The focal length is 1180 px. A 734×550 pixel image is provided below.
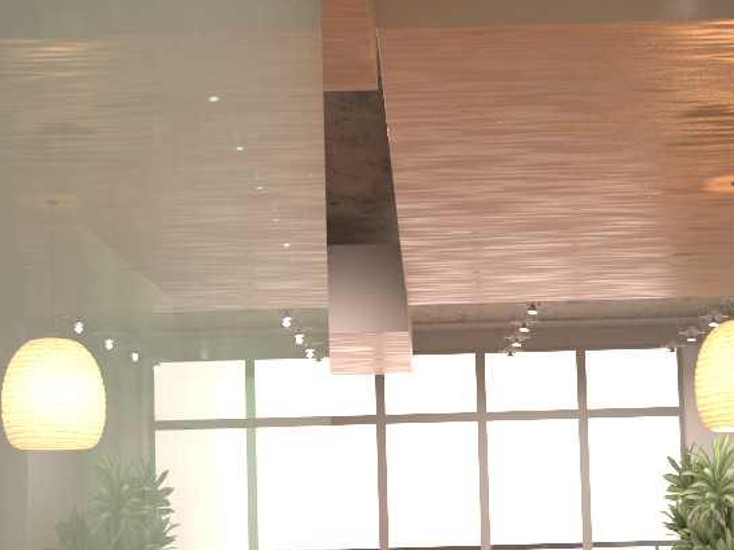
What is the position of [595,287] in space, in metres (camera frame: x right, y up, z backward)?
(1.38, -0.07, -7.13)

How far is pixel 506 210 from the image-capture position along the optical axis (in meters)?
5.37

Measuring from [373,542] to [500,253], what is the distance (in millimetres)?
6106

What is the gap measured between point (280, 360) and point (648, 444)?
1124cm

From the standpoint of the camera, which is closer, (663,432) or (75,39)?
(75,39)

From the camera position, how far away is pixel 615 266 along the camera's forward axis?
6576mm

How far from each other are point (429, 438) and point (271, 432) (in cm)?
1107

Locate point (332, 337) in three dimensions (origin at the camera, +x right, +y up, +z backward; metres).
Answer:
(-0.22, -0.41, -7.74)

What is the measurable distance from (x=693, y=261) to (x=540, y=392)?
5.49 meters

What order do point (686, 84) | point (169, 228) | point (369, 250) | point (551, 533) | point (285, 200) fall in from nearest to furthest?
point (169, 228)
point (285, 200)
point (686, 84)
point (369, 250)
point (551, 533)

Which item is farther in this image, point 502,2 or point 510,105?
point 510,105

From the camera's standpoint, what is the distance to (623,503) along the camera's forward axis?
455 inches

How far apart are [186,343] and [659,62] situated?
3.34 m

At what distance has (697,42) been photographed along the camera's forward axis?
11.6 ft

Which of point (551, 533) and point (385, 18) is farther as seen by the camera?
point (551, 533)

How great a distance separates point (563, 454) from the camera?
11.7 meters

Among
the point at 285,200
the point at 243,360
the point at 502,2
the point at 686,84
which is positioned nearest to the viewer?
the point at 243,360

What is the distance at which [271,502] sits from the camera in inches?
32.8

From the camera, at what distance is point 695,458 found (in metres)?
11.1

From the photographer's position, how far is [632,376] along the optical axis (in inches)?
465

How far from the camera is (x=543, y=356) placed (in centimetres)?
1189

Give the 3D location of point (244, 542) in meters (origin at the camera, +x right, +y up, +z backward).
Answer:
(-0.07, -0.16, -0.71)

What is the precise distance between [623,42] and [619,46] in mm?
29
